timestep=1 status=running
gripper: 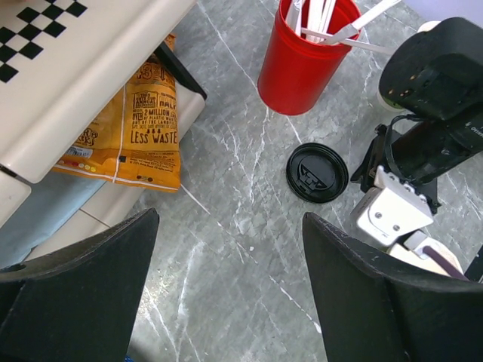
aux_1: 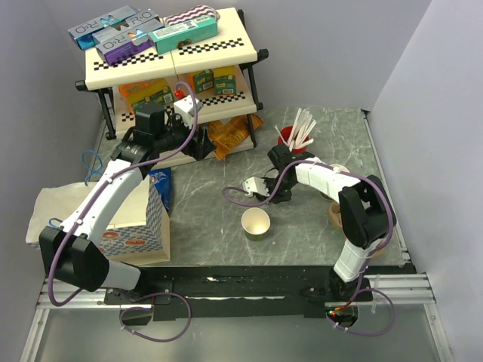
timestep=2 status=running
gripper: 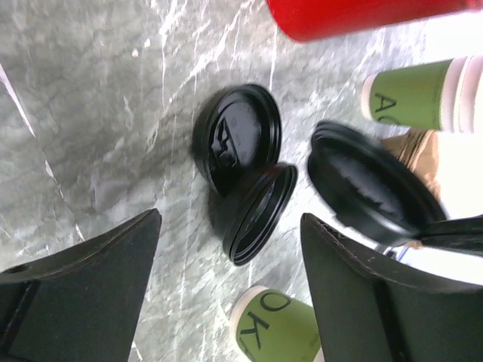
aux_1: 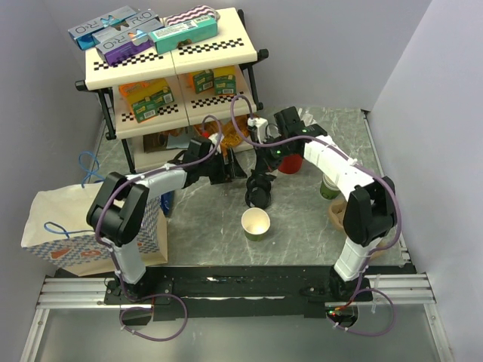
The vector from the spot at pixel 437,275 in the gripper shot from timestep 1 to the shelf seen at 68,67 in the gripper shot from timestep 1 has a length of 24.4 cm.
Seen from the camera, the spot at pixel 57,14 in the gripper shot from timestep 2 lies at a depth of 15.0 cm.
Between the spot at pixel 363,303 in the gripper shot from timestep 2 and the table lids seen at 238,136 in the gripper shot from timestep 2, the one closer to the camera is the spot at pixel 363,303 in the gripper shot from timestep 2.
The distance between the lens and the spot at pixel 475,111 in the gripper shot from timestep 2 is 29.0 cm.
